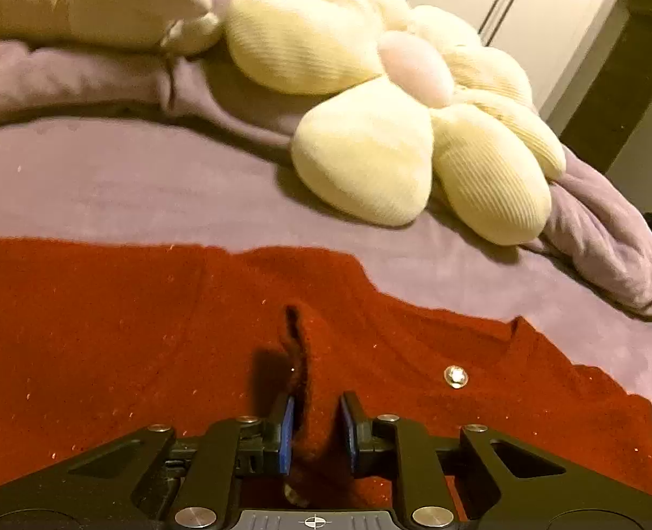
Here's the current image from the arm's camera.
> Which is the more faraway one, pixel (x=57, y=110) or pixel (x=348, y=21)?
Pixel (x=348, y=21) is farther.
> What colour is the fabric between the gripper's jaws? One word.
red
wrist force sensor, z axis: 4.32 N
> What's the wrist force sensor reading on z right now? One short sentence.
The wrist force sensor reads 4.32 N on z.
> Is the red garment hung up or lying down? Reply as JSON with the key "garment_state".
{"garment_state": "lying down"}
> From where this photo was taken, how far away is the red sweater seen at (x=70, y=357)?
Looks like 16.3cm.
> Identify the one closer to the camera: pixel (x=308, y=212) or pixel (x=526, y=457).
Pixel (x=526, y=457) sits closer.
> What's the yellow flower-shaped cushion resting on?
a mauve blanket
